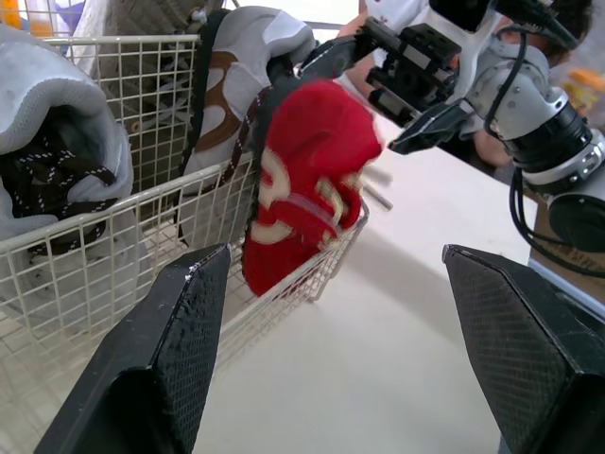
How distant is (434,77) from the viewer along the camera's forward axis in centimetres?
25.3

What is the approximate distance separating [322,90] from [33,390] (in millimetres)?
242

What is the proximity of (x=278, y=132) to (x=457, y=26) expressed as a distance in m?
0.150

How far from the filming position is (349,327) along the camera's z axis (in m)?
0.333

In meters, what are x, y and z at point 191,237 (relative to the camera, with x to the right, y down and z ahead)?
(-0.075, 0.008, 0.247)

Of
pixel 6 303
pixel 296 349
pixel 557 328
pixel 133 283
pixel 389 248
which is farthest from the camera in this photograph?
pixel 389 248

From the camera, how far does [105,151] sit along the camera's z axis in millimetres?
151

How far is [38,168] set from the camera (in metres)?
0.134

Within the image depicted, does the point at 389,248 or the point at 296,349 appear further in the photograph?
the point at 389,248

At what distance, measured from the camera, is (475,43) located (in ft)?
0.802

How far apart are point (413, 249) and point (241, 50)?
31.8 centimetres

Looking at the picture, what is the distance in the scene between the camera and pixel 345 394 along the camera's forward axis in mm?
283

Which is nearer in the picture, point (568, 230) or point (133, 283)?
point (133, 283)

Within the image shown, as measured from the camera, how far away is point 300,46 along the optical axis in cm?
22.6

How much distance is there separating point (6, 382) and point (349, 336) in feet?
0.796

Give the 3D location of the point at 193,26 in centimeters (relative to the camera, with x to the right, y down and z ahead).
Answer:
(-6.7, -12.0, 22.3)

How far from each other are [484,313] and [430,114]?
6.43 inches

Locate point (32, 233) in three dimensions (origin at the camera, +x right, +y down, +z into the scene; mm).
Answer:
(-102, 3, 139)

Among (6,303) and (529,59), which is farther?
(529,59)

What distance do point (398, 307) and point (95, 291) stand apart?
0.272 meters

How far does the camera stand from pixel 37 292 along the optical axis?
167 millimetres

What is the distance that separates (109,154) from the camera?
0.152 meters

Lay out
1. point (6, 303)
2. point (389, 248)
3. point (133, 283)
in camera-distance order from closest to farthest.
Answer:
point (6, 303), point (133, 283), point (389, 248)
